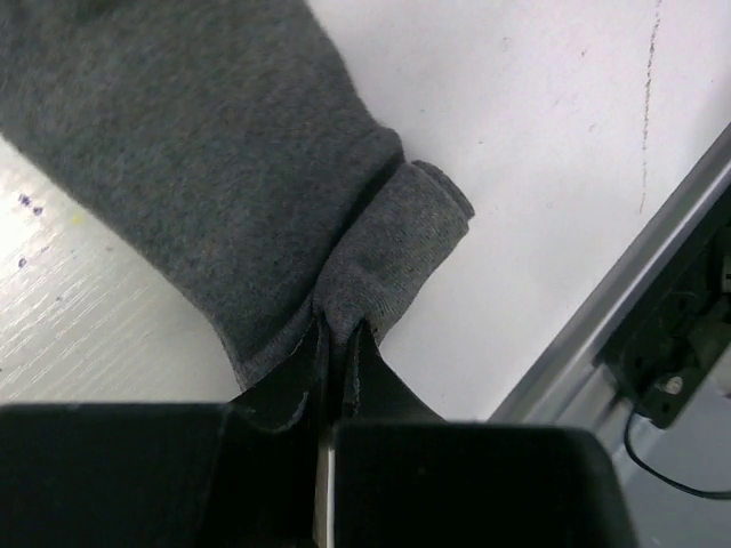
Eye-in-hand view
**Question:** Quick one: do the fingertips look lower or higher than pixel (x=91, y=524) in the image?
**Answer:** higher

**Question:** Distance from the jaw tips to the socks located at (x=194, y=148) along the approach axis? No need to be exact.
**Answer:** approximately 0.03 meters

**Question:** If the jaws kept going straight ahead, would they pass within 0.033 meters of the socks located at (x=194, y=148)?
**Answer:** nope

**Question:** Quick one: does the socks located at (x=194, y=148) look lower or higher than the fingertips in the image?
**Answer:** higher

